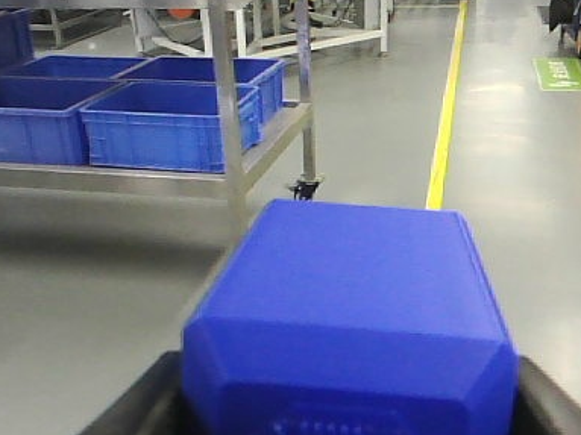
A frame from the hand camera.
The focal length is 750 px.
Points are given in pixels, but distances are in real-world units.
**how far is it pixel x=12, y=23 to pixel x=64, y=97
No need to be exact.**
~43 centimeters

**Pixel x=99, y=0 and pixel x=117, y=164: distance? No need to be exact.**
~47 centimeters

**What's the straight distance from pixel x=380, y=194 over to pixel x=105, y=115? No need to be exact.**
~112 centimeters

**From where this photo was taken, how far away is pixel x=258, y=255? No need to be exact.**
~12 centimeters

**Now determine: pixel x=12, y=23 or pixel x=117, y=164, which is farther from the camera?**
pixel x=12, y=23

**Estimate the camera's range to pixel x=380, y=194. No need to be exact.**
~280 centimeters

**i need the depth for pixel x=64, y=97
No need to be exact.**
~242 centimeters

